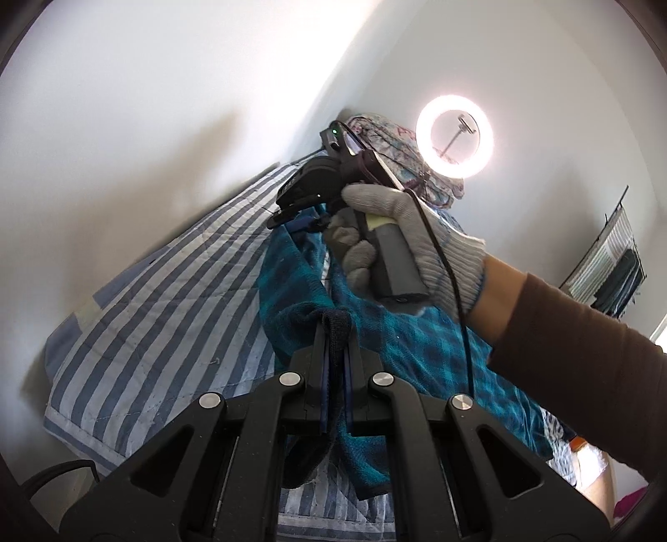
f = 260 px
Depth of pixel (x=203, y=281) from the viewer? 25.3 cm.
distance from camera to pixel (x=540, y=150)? About 140.6 cm from the camera.
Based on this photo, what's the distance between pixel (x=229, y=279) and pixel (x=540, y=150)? It comes to 228.1 cm.
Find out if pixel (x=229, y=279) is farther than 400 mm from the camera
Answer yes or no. no
